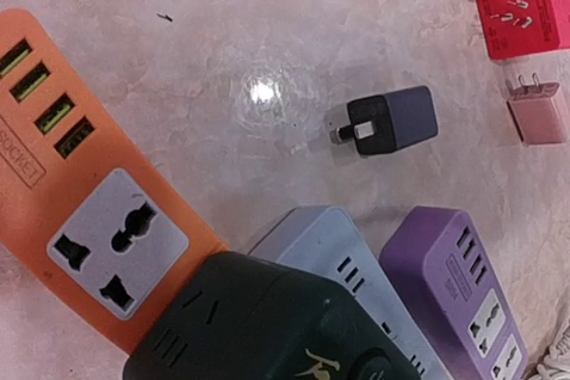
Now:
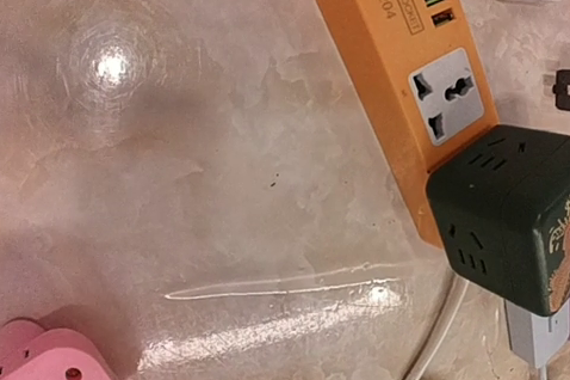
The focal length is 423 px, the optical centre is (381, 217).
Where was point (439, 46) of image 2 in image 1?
[78, 184]
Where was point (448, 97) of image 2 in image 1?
[120, 247]
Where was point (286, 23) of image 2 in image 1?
out of view
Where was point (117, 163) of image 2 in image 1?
out of view
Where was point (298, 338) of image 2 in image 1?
out of view
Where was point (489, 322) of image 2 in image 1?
out of view
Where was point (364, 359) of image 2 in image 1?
out of view
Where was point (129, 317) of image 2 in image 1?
out of view
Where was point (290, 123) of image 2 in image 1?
out of view
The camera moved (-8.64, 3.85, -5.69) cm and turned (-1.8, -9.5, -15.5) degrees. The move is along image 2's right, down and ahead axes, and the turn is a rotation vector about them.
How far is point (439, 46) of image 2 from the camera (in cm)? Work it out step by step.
Match in image 1: (78, 184)
Lens distortion: too large to triangulate
Estimated depth ≈ 16.6 cm
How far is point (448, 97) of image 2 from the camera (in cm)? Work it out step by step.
Match in image 1: (120, 247)
Lens distortion: too large to triangulate
Estimated depth ≈ 17.6 cm
